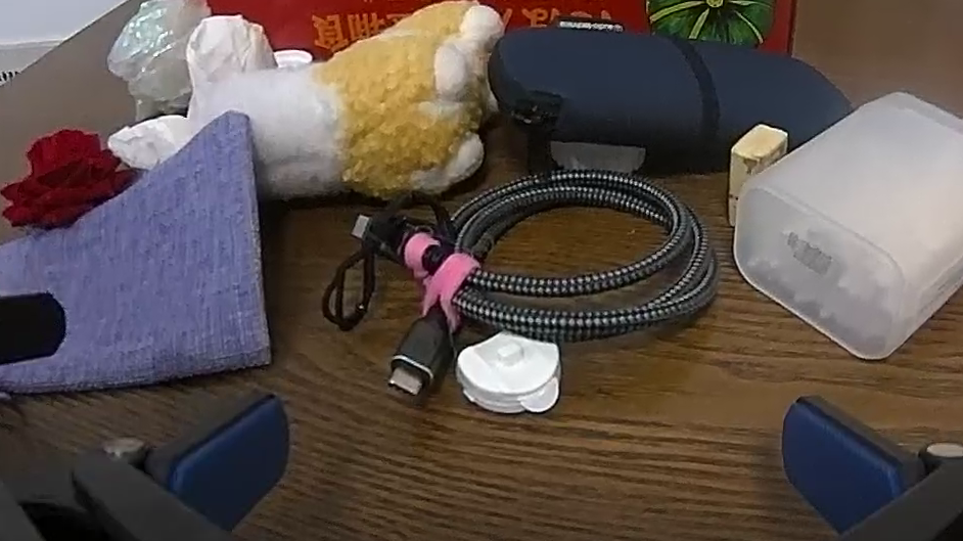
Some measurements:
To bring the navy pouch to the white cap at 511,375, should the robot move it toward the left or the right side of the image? Left.
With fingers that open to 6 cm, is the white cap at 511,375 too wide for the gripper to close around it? Nope.
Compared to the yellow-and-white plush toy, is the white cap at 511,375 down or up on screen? Down.
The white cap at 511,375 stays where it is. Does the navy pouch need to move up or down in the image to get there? Down.
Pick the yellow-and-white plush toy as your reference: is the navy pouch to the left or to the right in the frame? Right.
